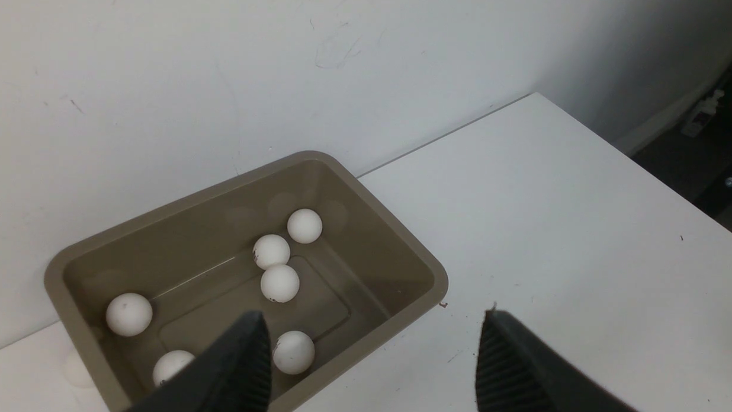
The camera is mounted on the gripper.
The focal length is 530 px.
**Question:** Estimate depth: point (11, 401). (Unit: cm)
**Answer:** About 46.2 cm.

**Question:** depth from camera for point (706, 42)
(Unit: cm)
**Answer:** About 152.1 cm.

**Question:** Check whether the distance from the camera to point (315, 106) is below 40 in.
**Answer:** Yep.

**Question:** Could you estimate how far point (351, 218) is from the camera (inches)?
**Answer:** About 23.2 in.

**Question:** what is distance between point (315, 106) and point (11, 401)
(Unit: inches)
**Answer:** About 15.3 in.

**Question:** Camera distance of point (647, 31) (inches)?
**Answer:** About 44.0 in.

